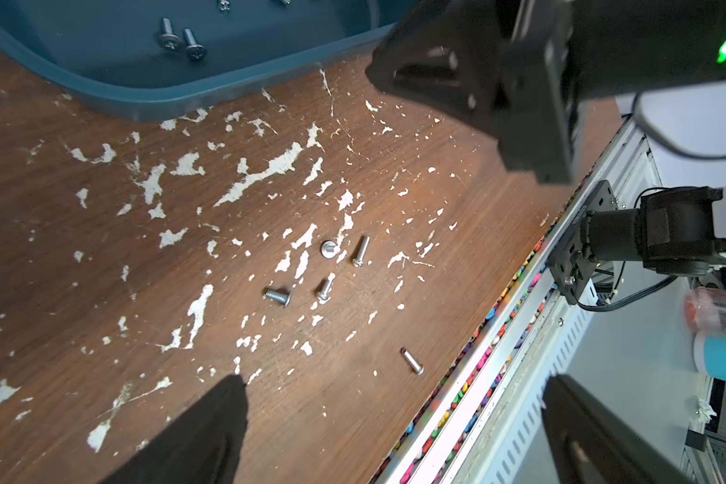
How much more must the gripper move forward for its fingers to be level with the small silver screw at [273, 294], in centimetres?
around 9.9 cm
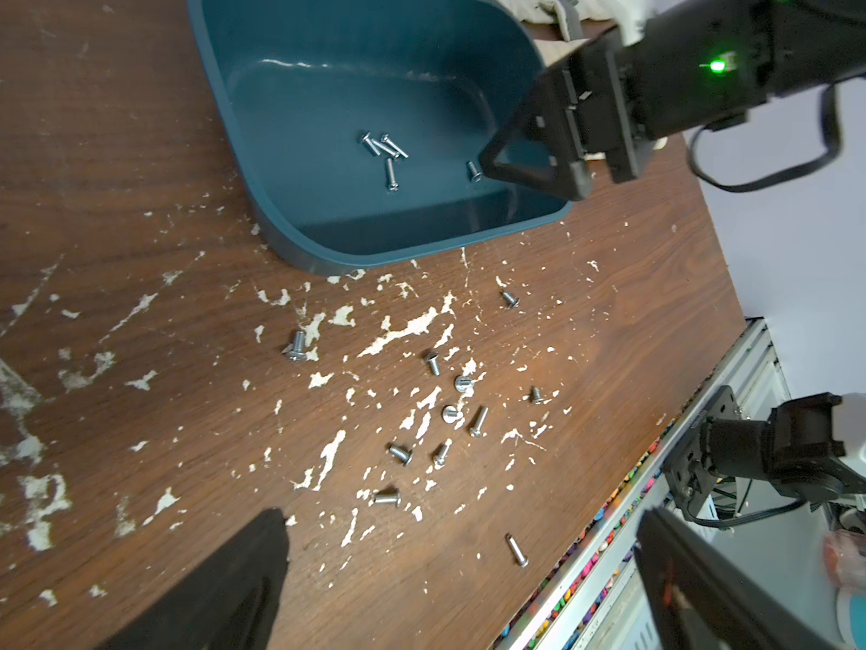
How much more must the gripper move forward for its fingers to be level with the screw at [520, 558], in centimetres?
around 11.2 cm
